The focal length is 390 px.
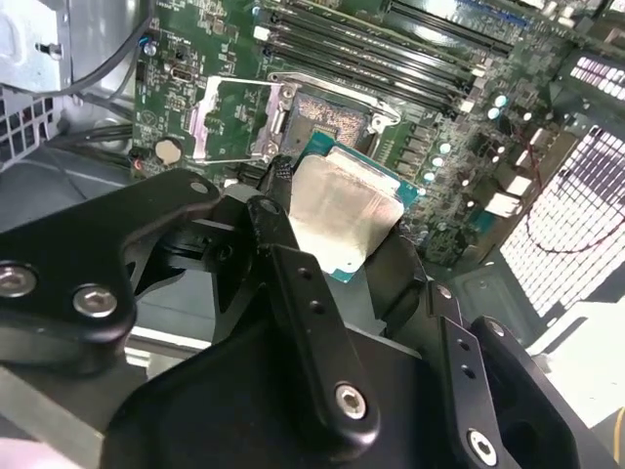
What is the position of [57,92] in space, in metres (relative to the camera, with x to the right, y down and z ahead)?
(-0.138, -0.077, 0.209)

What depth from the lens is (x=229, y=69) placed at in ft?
0.90

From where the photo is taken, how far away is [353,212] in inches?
5.64

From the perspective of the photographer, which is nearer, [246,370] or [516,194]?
[246,370]

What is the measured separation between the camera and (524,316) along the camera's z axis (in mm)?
267

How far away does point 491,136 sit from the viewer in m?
0.30

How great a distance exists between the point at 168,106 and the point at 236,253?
0.744ft

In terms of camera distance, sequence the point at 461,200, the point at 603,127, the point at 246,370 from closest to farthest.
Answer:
1. the point at 246,370
2. the point at 603,127
3. the point at 461,200

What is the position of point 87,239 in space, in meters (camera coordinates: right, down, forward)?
(-0.040, 0.001, 0.070)

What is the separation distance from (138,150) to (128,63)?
0.07 metres

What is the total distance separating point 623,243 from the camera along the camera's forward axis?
0.708ft

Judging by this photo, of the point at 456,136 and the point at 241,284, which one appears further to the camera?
the point at 456,136

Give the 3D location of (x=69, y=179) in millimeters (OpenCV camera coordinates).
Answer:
(-189, -42, 301)

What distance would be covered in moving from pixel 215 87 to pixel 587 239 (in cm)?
24.9

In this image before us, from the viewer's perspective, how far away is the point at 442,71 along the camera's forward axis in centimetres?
26.9

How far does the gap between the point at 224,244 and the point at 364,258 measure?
6.7 cm

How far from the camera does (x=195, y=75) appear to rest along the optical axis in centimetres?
27.7

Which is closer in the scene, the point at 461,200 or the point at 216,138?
the point at 216,138

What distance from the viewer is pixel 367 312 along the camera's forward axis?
0.987 feet

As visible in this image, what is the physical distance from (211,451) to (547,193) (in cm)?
29.9

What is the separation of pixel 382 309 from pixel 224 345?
7.6 centimetres

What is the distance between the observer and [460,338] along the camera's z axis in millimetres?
95

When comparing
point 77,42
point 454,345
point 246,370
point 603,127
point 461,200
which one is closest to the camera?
point 246,370
